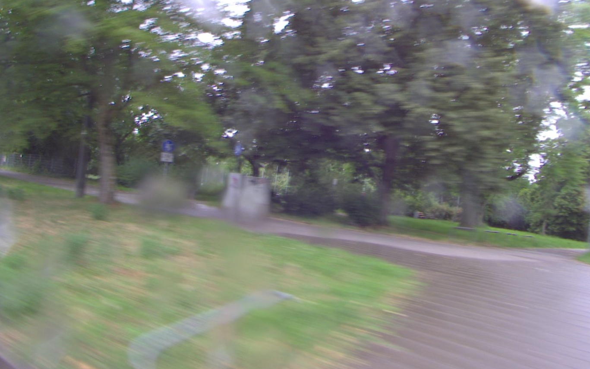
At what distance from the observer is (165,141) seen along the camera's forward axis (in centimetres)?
2121

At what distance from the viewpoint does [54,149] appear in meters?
30.4

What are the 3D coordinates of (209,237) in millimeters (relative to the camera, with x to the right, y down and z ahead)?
(-1726, 1030, 8564)

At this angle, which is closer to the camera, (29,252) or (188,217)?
(29,252)

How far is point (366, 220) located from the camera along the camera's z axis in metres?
15.5

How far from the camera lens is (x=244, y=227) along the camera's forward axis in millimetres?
11819

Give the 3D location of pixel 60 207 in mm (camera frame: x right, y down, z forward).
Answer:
(-5828, 562, 10617)

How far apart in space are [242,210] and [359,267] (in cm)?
1066

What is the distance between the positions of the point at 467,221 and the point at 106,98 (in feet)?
75.9

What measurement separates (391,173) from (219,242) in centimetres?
1051

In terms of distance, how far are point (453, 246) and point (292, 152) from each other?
5952 millimetres

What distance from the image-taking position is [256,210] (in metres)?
16.8

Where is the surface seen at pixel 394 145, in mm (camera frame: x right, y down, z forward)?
(3991, -1486, 17062)

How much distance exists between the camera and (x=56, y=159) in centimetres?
3084

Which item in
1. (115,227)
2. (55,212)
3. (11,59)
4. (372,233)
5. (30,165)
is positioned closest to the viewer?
(115,227)

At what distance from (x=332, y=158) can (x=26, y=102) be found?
9.11 metres

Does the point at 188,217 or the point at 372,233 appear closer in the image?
the point at 188,217

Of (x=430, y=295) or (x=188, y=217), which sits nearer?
(x=430, y=295)

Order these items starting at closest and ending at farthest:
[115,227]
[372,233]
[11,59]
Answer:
[115,227] → [11,59] → [372,233]

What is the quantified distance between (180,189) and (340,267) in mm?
16196

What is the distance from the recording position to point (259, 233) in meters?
9.89

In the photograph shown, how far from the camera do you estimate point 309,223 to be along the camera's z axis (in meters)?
15.0

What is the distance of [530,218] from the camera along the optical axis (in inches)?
2065
